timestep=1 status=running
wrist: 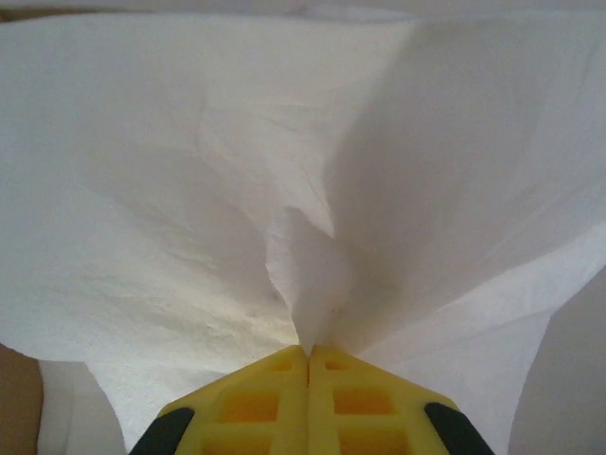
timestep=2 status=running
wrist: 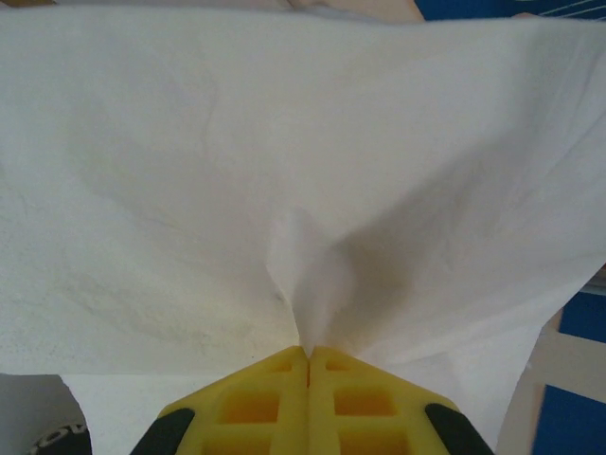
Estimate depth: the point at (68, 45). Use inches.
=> 6.3
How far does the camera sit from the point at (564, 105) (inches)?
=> 7.7
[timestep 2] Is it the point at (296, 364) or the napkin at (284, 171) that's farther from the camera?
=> napkin at (284, 171)
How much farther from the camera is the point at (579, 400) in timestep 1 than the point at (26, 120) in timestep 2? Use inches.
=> 3.9
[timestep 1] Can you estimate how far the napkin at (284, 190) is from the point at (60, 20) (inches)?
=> 4.5
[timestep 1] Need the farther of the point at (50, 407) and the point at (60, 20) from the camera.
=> point at (50, 407)
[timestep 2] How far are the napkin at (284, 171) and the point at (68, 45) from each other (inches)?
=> 4.2
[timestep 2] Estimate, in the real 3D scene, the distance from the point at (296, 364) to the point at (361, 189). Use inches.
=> 4.3
